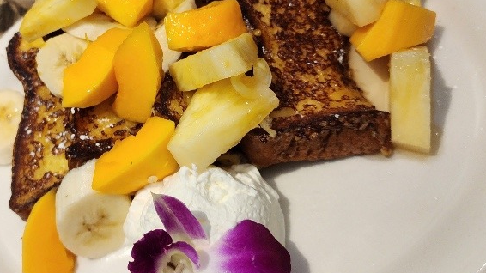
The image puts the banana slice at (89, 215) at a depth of 25.5 centimeters.
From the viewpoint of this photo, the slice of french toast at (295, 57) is 27.2 centimeters away.
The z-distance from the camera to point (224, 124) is 23.8 centimeters.
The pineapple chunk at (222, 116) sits 24.0 centimeters from the camera.
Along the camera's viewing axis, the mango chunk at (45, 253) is 26.0 centimeters out.
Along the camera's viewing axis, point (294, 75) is 26.7 centimeters out.
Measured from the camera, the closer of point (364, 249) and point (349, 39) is point (364, 249).
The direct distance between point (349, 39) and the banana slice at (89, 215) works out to 12.7 centimeters.
